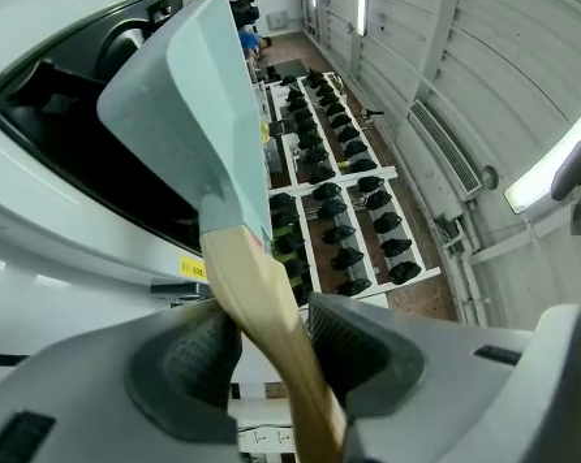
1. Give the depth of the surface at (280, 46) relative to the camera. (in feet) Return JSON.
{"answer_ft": 12.0}
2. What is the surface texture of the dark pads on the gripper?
The dark pads have a ridged, finely textured surface.
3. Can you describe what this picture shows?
A gripper holds a tool with a pale blue-grey head in a large indoor space, with rows of dark objects on white frames in the background.
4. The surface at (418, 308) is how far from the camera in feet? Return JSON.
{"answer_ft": 6.4}
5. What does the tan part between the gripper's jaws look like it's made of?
It looks like it's made of wood.
